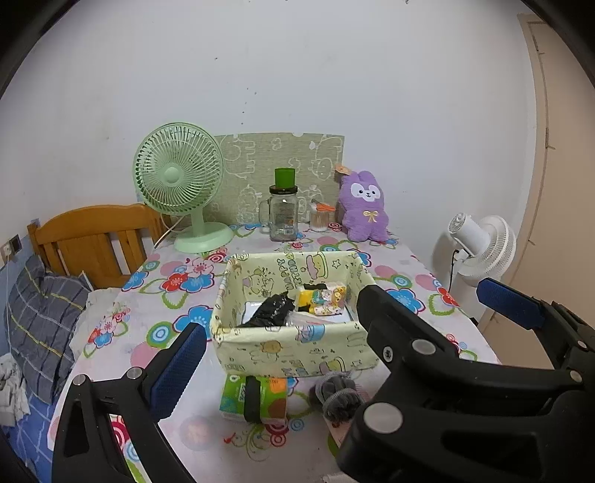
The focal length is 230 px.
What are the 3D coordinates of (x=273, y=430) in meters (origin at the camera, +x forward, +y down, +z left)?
(0.199, 0.188, 0.029)

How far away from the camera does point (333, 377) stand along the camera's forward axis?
0.225 m

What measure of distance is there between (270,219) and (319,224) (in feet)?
0.514

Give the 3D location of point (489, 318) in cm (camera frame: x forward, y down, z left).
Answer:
(100.0, 36.0, -115.1)

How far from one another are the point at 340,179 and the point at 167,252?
546 millimetres

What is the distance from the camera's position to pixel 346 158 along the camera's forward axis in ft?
2.109

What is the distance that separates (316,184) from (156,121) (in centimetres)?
55.6

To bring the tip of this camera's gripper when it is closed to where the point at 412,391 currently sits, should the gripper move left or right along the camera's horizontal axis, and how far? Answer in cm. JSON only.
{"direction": "right", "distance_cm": 2.9}

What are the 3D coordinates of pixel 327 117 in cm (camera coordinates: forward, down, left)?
(57.6, -41.6, -7.9)

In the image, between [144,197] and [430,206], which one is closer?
[144,197]

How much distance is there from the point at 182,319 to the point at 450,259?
103.9cm

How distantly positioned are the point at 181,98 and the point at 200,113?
0.292ft

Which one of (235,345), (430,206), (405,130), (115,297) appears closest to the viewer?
(235,345)

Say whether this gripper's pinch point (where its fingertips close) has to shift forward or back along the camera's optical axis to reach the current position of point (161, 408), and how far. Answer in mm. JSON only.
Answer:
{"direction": "back", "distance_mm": 70}

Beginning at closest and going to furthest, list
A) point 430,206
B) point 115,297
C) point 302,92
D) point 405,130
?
point 115,297
point 302,92
point 405,130
point 430,206

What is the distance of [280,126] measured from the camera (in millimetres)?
578

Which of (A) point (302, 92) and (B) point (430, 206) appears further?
(B) point (430, 206)

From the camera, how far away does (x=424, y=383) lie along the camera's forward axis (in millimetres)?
48

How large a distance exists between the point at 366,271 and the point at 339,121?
20.05 inches

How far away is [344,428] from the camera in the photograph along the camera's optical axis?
0.194 metres

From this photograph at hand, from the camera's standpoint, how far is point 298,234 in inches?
25.46

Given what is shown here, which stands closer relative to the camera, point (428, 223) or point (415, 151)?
point (415, 151)

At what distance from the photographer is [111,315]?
0.316m

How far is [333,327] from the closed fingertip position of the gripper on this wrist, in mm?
96

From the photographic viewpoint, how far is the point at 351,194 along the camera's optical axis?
0.610 m

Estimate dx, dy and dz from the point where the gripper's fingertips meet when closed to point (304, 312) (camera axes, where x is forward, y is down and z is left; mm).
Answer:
(192, 40, -6)

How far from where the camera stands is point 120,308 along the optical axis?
0.340 m
